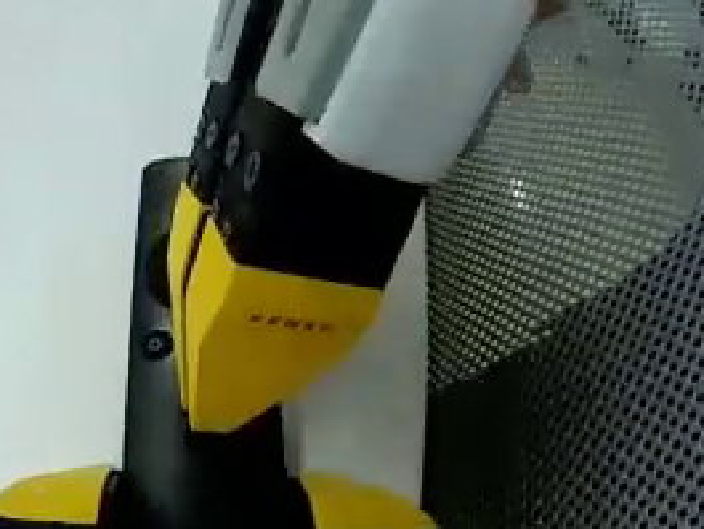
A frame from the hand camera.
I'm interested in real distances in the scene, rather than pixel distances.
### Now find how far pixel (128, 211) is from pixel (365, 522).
about 12.5 cm

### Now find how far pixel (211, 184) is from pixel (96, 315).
about 6.5 cm

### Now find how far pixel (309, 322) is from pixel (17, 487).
about 6.0 cm

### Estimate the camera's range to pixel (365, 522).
about 9.2 cm

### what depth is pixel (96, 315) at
about 14.6 cm

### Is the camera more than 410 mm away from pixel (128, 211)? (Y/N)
N

